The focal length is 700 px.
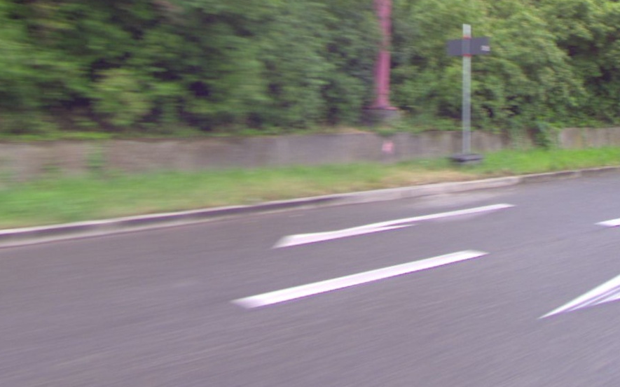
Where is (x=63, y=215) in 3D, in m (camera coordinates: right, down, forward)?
(-2.89, 0.25, 8.11)

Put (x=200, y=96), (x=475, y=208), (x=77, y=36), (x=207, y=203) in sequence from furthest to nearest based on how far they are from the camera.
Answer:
(x=200, y=96) > (x=77, y=36) > (x=475, y=208) > (x=207, y=203)

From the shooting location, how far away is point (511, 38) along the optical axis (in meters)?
18.1

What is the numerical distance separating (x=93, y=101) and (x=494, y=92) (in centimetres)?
982

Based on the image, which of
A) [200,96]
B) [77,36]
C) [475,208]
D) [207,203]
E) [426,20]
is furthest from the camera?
[426,20]

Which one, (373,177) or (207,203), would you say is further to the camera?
(373,177)

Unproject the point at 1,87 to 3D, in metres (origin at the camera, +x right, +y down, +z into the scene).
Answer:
(-4.98, -1.63, 10.88)

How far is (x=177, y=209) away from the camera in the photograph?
895 centimetres

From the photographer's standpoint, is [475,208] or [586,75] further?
[586,75]

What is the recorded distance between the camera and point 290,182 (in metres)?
10.9

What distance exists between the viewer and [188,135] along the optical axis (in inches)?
456

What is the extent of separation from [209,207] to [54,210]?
1.97 m

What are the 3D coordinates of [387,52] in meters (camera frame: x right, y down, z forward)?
(1.74, -3.08, 15.56)

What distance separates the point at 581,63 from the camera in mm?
19715

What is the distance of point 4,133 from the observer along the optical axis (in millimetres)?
10510

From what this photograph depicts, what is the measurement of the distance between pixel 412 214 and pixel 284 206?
1.78 m

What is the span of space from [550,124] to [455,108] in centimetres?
310

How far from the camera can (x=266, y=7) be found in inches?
489

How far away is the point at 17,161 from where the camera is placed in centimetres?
959

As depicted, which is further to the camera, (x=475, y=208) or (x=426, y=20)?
(x=426, y=20)

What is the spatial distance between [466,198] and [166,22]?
5.57m

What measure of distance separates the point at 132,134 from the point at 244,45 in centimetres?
254

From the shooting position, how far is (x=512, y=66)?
17399 millimetres
